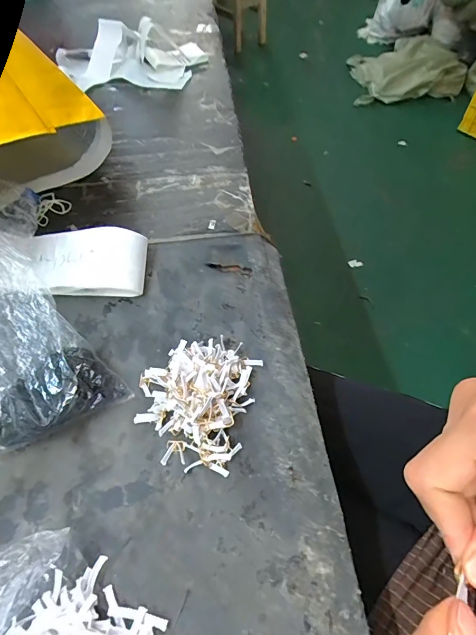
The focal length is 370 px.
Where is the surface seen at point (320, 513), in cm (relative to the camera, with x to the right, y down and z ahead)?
(7.3, 17.5, 32.7)

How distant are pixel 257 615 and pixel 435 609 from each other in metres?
0.216

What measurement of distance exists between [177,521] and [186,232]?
1.110 ft

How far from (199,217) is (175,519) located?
0.363 meters

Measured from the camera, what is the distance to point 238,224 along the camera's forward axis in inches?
19.54

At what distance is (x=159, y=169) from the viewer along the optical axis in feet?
1.897

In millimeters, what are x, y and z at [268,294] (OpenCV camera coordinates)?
(37, -28, 452)

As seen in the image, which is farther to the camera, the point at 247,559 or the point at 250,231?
the point at 250,231

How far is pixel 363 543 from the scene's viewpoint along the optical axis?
39.5cm

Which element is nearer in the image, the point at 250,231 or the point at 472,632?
the point at 472,632

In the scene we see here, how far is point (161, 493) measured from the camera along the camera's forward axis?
0.343 meters

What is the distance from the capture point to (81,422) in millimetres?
378

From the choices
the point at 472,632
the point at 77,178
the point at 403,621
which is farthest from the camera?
the point at 77,178

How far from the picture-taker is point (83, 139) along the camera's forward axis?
0.574 meters

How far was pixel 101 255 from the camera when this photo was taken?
1.414 ft

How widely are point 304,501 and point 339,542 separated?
0.042 meters

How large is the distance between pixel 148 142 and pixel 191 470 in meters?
0.529

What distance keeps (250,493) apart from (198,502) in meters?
0.049

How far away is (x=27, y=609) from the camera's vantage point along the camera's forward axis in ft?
0.947

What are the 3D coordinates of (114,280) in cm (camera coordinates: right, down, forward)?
(-14.3, -4.3, 42.6)

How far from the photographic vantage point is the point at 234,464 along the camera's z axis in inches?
13.84

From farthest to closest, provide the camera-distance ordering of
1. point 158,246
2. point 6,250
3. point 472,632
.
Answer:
point 158,246
point 6,250
point 472,632

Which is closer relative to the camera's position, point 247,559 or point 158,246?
point 247,559
